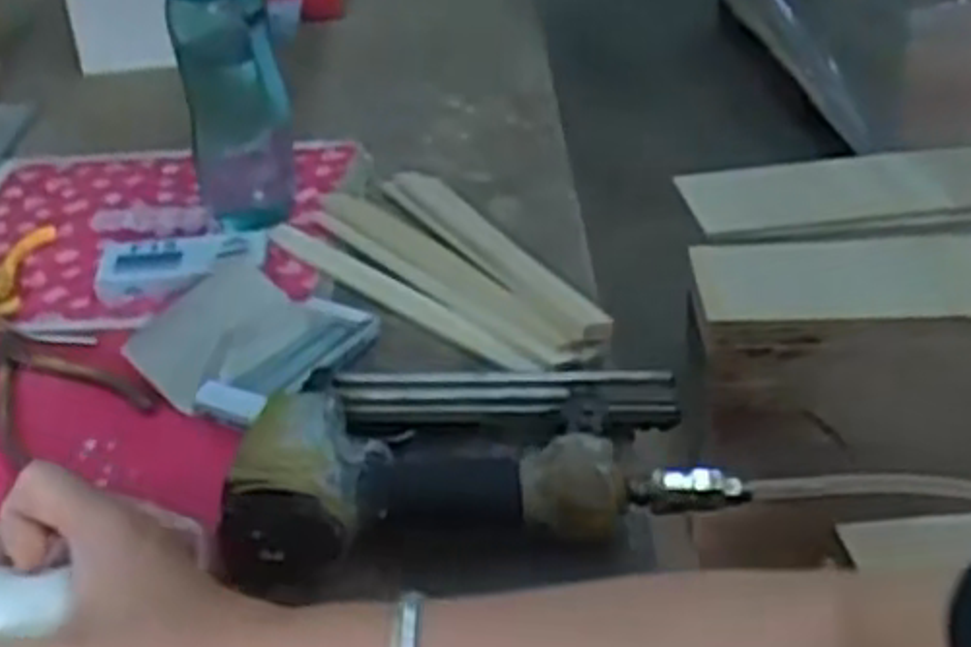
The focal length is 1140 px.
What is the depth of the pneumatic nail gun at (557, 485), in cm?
61.1
